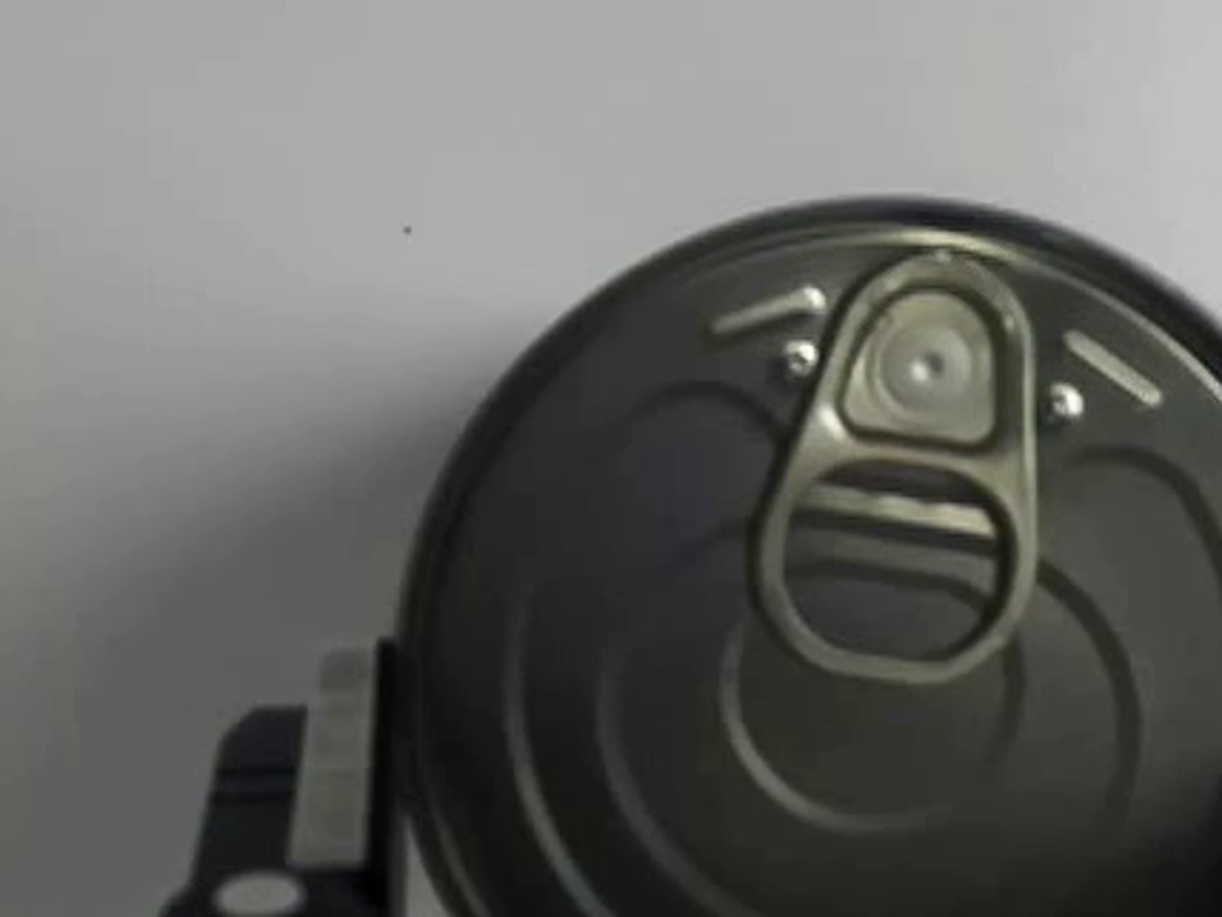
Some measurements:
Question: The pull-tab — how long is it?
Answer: Best guess, 3.3 centimeters.

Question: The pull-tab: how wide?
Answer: 1.8 centimeters wide.

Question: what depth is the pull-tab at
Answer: Close to 14.8 centimeters.

